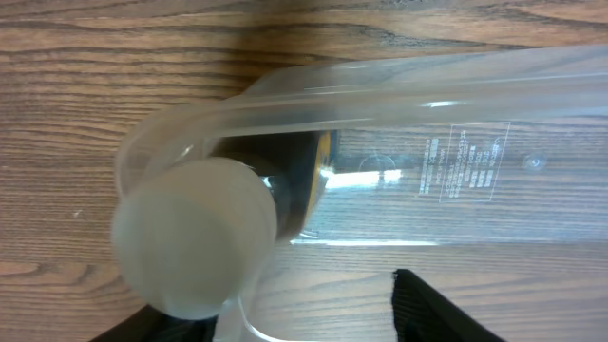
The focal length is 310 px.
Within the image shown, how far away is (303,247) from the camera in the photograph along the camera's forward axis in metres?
0.207

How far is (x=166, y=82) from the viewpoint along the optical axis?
15.9cm

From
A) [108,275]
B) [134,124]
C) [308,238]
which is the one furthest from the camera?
[108,275]

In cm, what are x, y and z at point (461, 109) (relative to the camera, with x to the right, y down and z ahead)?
(7.9, -3.2, 15.6)

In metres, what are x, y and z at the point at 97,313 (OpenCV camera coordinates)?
(-0.174, 0.119, 0.255)

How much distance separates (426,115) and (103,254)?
235 millimetres

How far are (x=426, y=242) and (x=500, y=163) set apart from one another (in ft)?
0.214

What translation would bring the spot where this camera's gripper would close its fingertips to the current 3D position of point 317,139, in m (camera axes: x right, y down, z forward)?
(0.008, -0.051, 0.073)

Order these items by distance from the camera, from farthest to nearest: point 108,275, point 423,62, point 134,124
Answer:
point 108,275, point 134,124, point 423,62

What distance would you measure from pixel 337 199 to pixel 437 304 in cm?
11.8

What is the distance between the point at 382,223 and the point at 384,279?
0.050 metres

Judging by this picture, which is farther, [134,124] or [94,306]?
[94,306]

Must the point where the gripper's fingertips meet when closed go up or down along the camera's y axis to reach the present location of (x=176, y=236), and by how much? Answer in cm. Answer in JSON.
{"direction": "up", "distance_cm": 2.1}

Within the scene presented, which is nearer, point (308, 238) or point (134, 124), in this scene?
point (134, 124)

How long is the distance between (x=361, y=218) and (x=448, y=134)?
70mm

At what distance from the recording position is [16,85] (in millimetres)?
164

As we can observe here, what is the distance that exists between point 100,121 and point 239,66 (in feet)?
0.288

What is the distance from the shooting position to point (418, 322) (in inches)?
2.96

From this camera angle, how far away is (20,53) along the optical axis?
0.512 feet

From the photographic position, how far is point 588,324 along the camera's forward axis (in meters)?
0.226

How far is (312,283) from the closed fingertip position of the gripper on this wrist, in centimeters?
13.6

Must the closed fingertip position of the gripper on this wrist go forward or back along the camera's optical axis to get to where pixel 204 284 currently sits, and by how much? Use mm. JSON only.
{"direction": "back", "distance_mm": 32}

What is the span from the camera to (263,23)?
0.468ft

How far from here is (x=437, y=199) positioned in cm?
18.3

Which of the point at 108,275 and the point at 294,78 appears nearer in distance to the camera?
the point at 294,78

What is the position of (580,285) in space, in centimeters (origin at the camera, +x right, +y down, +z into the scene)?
(18.8, 7.8, 20.9)

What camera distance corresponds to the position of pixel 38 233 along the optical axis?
21.5 cm
